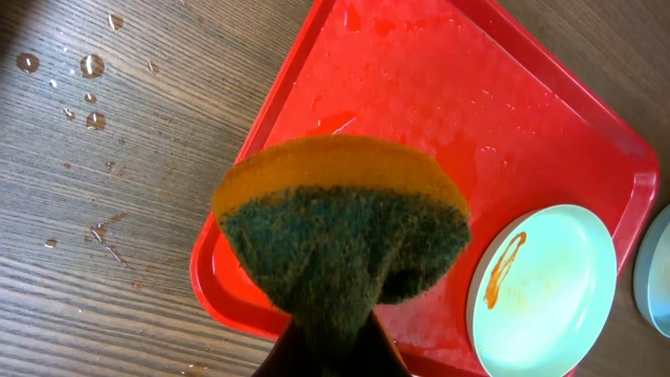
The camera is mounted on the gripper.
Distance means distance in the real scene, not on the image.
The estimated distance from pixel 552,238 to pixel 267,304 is 11.1 inches.
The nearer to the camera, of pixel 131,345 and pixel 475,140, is pixel 131,345.
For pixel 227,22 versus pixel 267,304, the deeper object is pixel 267,304.
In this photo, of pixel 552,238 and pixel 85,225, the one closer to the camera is pixel 85,225.
